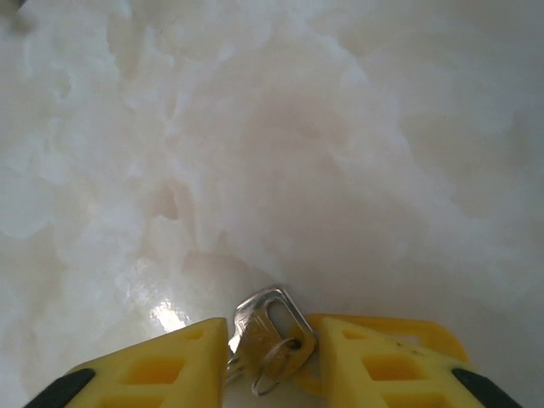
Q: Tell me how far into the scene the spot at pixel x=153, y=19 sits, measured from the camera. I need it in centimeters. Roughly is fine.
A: 12cm, roughly.
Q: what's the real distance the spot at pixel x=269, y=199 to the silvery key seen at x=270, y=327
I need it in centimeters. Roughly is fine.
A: Best guess: 4cm.
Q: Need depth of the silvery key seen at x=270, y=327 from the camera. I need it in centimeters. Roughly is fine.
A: I'd estimate 10cm.
